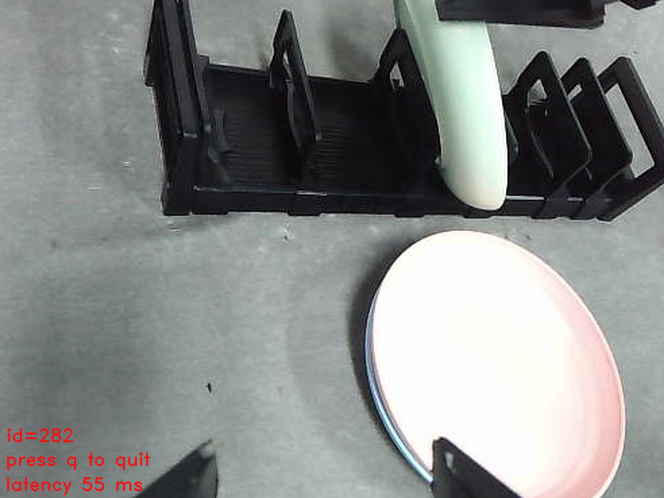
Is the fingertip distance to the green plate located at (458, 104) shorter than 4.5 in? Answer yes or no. no
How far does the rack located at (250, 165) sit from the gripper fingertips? About 13.3 in from the rack located at (250, 165).
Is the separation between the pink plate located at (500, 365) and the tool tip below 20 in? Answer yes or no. yes
